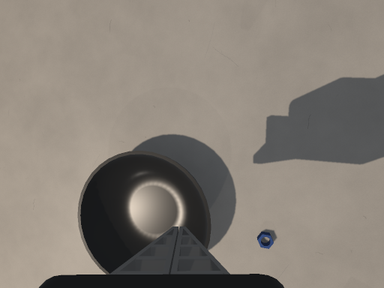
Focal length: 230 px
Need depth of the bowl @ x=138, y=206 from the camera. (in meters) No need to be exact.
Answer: ~0.24 m
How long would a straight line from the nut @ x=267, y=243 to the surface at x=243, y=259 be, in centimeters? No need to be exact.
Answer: ~3 cm
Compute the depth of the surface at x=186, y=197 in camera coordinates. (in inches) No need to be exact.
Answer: ~9 in
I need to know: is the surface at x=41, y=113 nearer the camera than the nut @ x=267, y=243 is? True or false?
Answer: false
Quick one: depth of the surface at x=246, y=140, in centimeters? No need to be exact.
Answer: ~22 cm
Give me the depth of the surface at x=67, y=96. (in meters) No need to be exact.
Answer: ~0.26 m
